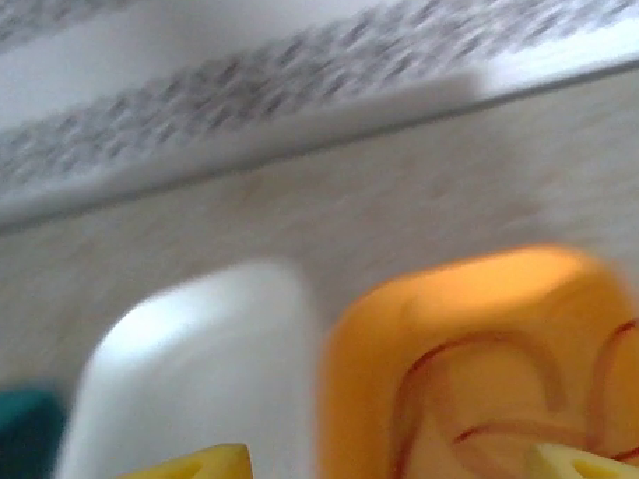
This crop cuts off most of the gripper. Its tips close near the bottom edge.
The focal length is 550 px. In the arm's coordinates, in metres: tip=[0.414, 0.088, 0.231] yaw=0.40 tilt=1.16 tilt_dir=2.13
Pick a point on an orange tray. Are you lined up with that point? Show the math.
Orange tray: at (470, 362)
Spot straight below the gripper: below the picture
Gap right in the picture ~ -0.021 m
Gap up in the picture ~ 0.134 m
Picture right, in the arm's axes = (cos(yaw), sin(yaw)) = (cos(0.40), sin(0.40)) = (0.921, 0.389)
Picture up, in the arm's axes = (-sin(yaw), cos(yaw)) = (-0.389, 0.921)
Move = gap right * picture right + gap up * picture up = -0.021 * (0.921, 0.389) + 0.134 * (-0.389, 0.921) = (-0.071, 0.115) m
New position = tip + move = (0.414, 0.088) + (-0.071, 0.115) = (0.343, 0.203) m
Length of the move = sqrt((-0.071)**2 + 0.115**2) = 0.135 m
Lined up (within 0.02 m)? 0.135 >= 0.02, so no
